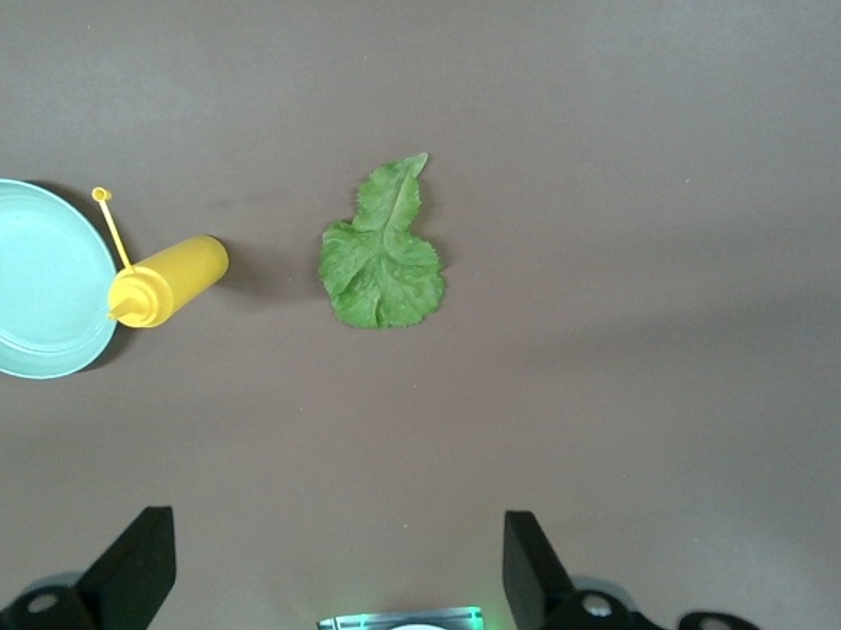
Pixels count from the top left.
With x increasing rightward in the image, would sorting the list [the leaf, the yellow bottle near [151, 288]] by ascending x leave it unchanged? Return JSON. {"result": "no"}
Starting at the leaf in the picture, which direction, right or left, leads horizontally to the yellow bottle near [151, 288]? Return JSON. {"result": "left"}
